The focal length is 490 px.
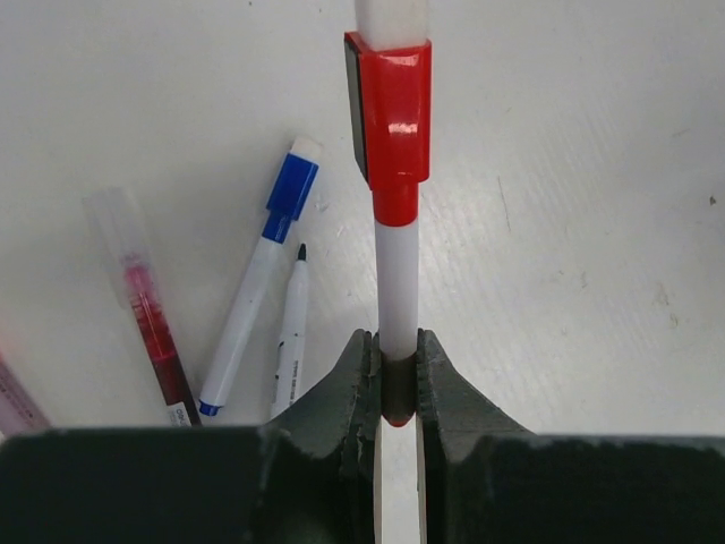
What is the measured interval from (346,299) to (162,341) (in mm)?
69

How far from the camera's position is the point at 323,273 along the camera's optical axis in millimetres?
197

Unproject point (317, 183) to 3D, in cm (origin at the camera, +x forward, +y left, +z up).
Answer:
(19.5, 1.7, 3.5)

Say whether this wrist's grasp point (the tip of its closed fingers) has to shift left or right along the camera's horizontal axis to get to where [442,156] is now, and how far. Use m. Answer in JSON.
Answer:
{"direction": "right", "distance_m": 0.021}

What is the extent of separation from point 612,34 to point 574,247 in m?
0.095

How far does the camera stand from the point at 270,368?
0.645ft

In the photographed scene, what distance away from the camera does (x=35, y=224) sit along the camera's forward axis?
185mm

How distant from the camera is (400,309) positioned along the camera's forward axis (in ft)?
0.338

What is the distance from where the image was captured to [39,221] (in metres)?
0.185

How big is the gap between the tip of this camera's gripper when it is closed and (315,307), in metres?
0.058

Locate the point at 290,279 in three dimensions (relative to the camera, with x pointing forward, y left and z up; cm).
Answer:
(19.6, 2.8, -0.3)

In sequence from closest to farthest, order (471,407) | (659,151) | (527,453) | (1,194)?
(527,453) → (471,407) → (1,194) → (659,151)

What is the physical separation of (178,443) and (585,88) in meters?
0.224

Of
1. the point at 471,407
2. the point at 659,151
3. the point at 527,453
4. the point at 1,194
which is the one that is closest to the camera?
the point at 527,453

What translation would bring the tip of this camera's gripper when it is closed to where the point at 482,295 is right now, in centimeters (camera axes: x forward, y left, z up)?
(5.7, -3.9, 1.0)

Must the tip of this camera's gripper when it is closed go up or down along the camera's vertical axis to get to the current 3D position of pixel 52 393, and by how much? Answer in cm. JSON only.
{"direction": "down", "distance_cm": 2.5}

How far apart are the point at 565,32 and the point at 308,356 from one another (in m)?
0.175

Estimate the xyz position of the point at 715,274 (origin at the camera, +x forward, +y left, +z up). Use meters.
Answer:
(0.219, -0.169, -0.001)

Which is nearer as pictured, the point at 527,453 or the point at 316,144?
the point at 527,453

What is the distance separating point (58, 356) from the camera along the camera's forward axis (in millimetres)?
187

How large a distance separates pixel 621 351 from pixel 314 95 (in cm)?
17.4

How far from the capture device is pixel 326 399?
0.293 feet

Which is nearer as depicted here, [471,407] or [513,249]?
[471,407]

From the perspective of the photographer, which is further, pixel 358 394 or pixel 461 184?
pixel 461 184

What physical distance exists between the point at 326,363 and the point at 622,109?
170 millimetres

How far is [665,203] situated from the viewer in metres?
0.214

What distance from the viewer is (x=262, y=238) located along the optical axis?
0.189 m
